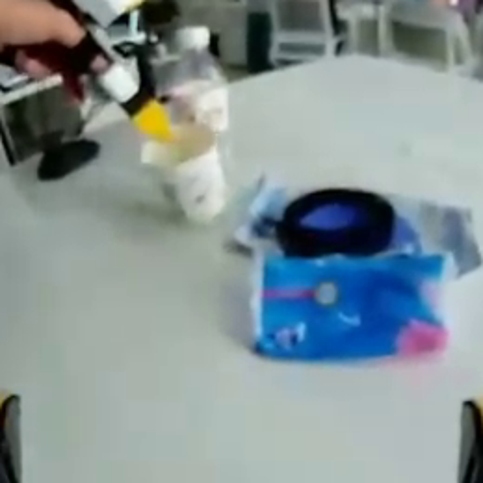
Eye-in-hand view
The cup at [188, 166] has a width of six centimetres.
A string stretched from the cup at [188, 166] to the blue tissue pack at [324, 307] would measure sixteen centimetres.
The cup at [188, 166] has a depth from the camera of thirty-three centimetres.
